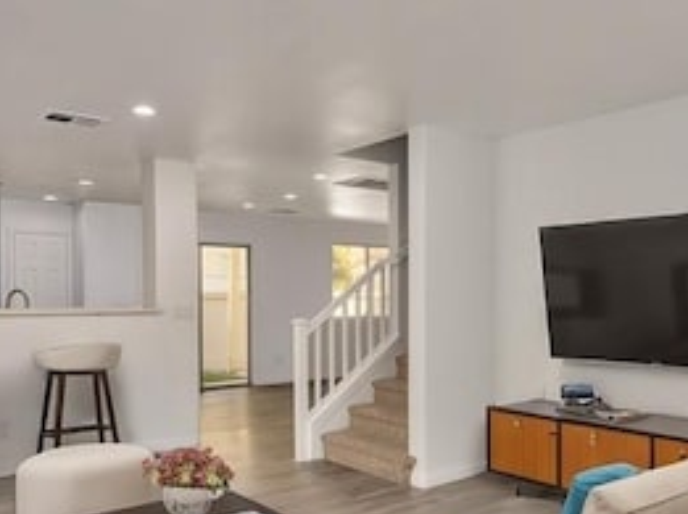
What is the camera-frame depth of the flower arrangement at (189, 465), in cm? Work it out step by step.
Edges: (143, 465), (232, 468)
Physical size parallel to the image plane ≈ 33.2 cm
Apparent size = √((232 − 143)² + (468 − 465)²) = 89 px
Focal length ≈ 730 px
Distance = focal length × physical size / apparent size = 730 × 33.2 / 89 = 272.3 cm
